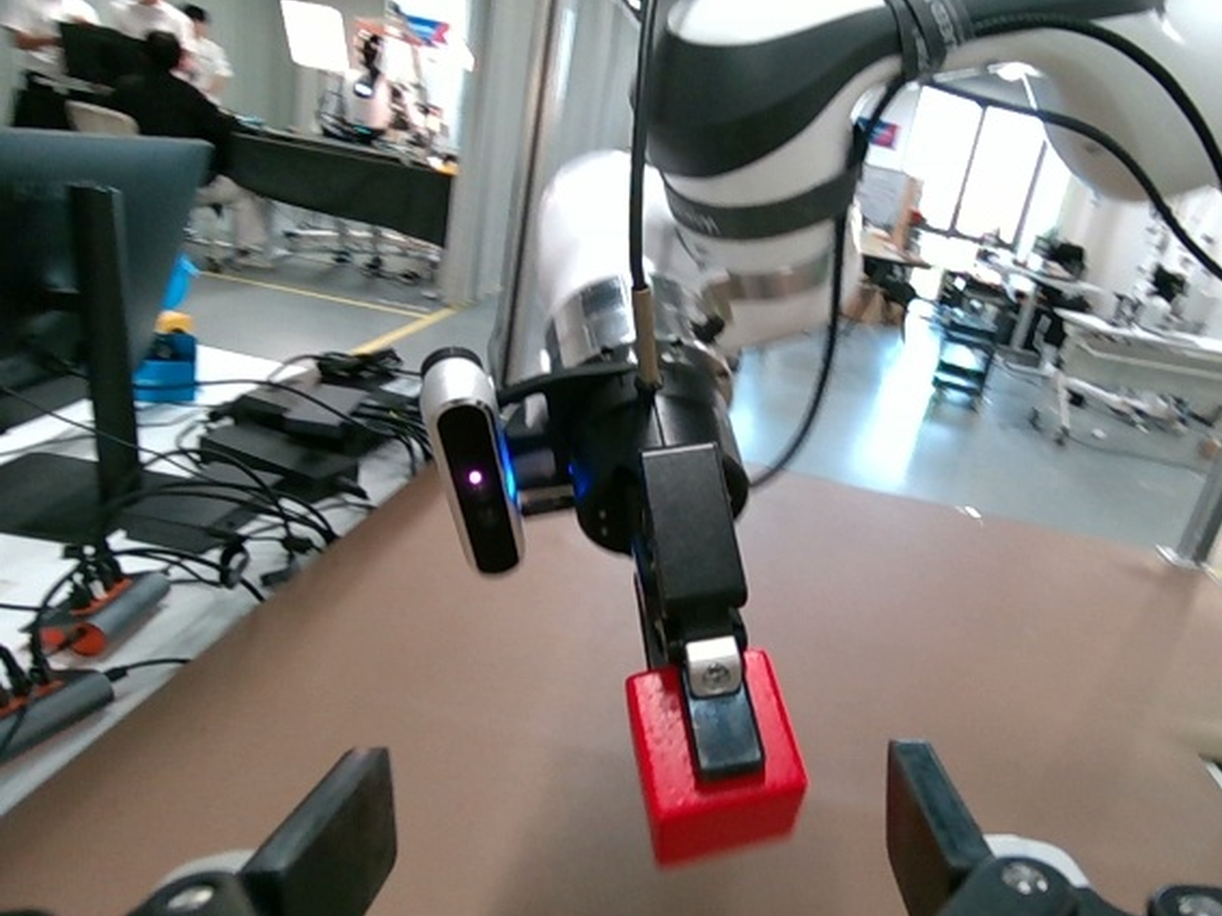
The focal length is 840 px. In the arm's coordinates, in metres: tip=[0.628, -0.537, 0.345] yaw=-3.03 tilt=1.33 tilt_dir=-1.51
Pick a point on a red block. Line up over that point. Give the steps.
Red block: pixel (723, 820)
Where the gripper would land: below the picture
Error right in the picture ≈ 0.040 m
Error up in the picture ≈ 0.107 m
Picture right, in the arm's axes = (cos(yaw), sin(yaw)) = (cos(-3.03), sin(-3.03)) = (-0.994, -0.111)
Picture up, in the arm's axes = (-sin(yaw), cos(yaw)) = (0.111, -0.994)
Move = error right * picture right + error up * picture up = 0.040 * (-0.994, -0.111) + 0.107 * (0.111, -0.994) = (-0.028, -0.111) m
New position = tip + move = (0.628, -0.537) + (-0.028, -0.111) = (0.600, -0.648) m
Distance to move = sqrt((-0.028)^2 + (-0.111)^2) = 0.114 m
Lined up before moving (within 0.02 m)? 0.114 >= 0.02, so no
